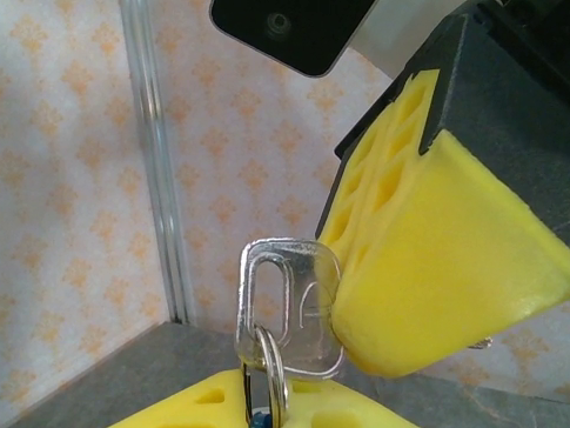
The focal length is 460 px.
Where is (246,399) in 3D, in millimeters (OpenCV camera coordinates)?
(-7, 31, 77)

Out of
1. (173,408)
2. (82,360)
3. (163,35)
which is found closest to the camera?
(173,408)

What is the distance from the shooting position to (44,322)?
0.691 m

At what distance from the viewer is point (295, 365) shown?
7.9cm

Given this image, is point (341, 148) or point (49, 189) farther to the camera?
point (49, 189)

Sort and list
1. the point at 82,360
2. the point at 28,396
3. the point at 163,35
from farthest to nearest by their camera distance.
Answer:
the point at 163,35 > the point at 82,360 > the point at 28,396

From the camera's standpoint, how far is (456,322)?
77 mm

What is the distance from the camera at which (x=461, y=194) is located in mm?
77

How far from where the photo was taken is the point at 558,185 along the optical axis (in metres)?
0.083

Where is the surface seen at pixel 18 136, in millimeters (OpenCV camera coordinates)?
(-385, -111, 644)

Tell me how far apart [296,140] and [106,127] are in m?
0.330

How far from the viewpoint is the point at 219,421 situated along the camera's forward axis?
70 millimetres

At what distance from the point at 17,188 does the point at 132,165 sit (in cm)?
22.7

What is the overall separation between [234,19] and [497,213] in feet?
0.308

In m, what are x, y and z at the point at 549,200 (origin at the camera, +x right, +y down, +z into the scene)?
(0.045, -0.002, 0.080)

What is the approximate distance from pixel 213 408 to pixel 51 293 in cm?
72.7

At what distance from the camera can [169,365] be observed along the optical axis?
0.745m

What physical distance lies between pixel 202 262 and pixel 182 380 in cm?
26.4

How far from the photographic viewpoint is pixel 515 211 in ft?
0.250

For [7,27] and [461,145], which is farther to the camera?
[7,27]

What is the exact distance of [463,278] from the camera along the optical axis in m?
0.077

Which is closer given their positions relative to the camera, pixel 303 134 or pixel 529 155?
pixel 529 155
